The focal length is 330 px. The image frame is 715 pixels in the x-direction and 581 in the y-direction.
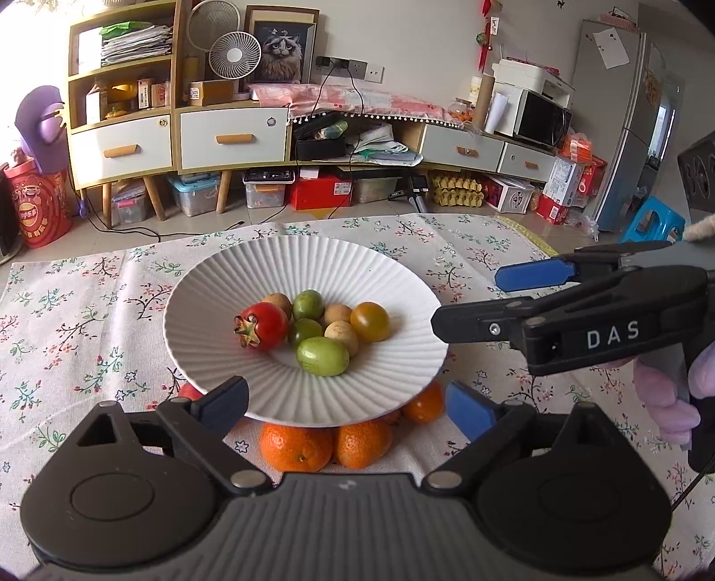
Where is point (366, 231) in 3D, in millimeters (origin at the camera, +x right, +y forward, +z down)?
(25, 426, -96)

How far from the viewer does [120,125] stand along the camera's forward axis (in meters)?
0.750

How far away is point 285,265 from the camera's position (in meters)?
0.306

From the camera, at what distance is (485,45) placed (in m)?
1.181

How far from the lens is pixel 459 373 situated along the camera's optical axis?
263 millimetres

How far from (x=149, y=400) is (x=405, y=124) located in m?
1.348

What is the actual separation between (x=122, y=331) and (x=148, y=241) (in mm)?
883

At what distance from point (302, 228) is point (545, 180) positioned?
1777 millimetres

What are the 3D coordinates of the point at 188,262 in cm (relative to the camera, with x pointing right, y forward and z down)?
(-17.2, 33.1, -4.8)

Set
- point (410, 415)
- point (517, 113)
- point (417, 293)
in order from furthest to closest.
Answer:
point (517, 113)
point (417, 293)
point (410, 415)

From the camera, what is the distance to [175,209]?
1.110 m

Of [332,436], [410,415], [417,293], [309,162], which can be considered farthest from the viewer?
[309,162]

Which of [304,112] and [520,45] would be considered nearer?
[304,112]

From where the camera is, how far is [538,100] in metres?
1.165

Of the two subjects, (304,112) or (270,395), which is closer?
(270,395)

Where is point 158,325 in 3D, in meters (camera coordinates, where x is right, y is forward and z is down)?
(-0.162, 0.254, 0.017)

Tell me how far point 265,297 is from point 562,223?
201.0 centimetres

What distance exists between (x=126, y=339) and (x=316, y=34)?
136.1 cm

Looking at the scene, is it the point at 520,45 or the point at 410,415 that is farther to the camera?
the point at 520,45

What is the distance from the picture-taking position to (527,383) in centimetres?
25.8

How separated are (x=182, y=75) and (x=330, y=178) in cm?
68.5

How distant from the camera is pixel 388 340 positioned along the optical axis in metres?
0.254

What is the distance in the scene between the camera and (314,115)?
0.998 m
